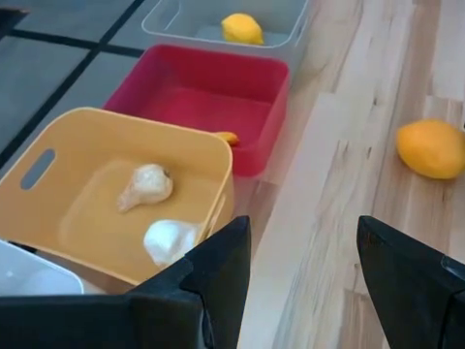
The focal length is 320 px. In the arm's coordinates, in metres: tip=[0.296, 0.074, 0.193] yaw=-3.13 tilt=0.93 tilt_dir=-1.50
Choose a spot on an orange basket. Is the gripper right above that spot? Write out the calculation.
Orange basket: at (108, 194)
Spot straight below the gripper: (304, 324)
Offset right in the picture ≈ -0.217 m
Offset up in the picture ≈ 0.137 m
Picture right, in the arm's axes = (cos(yaw), sin(yaw)) = (cos(-3.13), sin(-3.13)) = (-1.000, -0.012)
Picture up, in the arm's axes = (-sin(yaw), cos(yaw)) = (0.012, -1.000)
Move = offset right × picture right + offset up × picture up = -0.217 × (-1.000, -0.012) + 0.137 × (0.012, -1.000) = (0.219, -0.134) m
Target = tip + move = (0.296, 0.074) + (0.219, -0.134) = (0.515, -0.060) m
Length of the move = √(0.219² + (-0.134)²) = 0.257 m
Lined up (within 0.02 m)? 0.257 ≥ 0.02, so no
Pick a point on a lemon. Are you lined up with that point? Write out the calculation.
Lemon: at (241, 27)
Spot straight below the gripper: (304, 324)
Offset right in the picture ≈ -0.067 m
Offset up in the picture ≈ 0.358 m
Picture right, in the arm's axes = (cos(yaw), sin(yaw)) = (cos(-3.13), sin(-3.13)) = (-1.000, -0.012)
Picture up, in the arm's axes = (-sin(yaw), cos(yaw)) = (0.012, -1.000)
Move = offset right × picture right + offset up × picture up = -0.067 × (-1.000, -0.012) + 0.358 × (0.012, -1.000) = (0.071, -0.357) m
Target = tip + move = (0.296, 0.074) + (0.071, -0.357) = (0.367, -0.283) m
Length of the move = √(0.071² + (-0.357)²) = 0.364 m
Lined up (within 0.02 m)? 0.364 ≥ 0.02, so no
